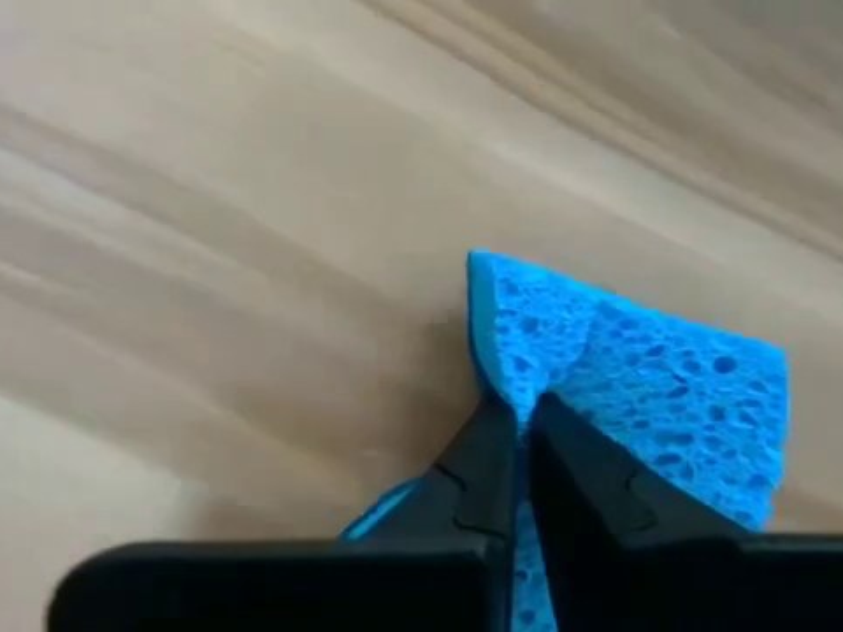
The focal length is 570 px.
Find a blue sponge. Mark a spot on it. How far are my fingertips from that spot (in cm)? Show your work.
Where the fingertips would meet: pixel (528, 412), depth ≈ 10.9 cm
Blue sponge: pixel (675, 383), depth ≈ 10.3 cm
Ahead = object depth - fingertip depth = 10.3 - 10.9 = -0.6 cm
Right of the fingertips ≈ 2.6 cm
Down from the fingertips ≈ -0.6 cm
Distance = √(ahead² + right² + down²) = √((-0.6)² + 2.6² + (-0.6)²) = 2.7 cm
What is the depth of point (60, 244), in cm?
11.7
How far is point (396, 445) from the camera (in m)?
0.12
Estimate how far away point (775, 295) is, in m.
0.13
